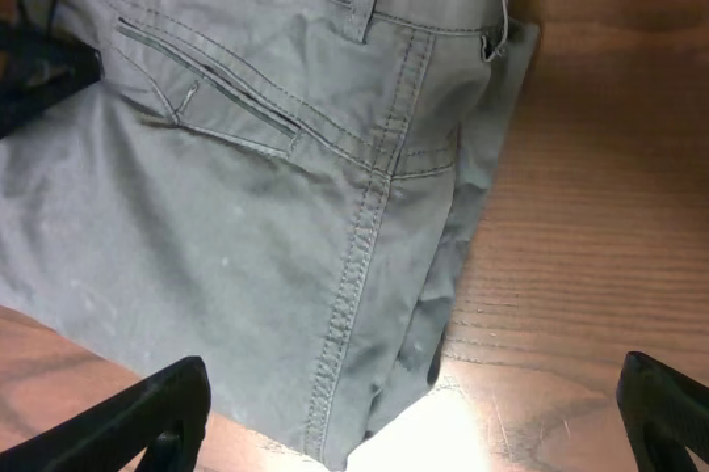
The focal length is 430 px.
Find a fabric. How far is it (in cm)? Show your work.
Location: (239, 194)
Opposite edges: (35, 122), (465, 250)
Apparent span = √((465 − 35)² + (250 − 122)²) = 449 px
Real span ≈ 25.4 cm
Depth = focal length × real span ÷ apparent span = 430 × 25.4 ÷ 449 = 24.3 cm
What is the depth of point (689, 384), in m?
0.077
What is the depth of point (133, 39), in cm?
23.3
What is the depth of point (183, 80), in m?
0.230
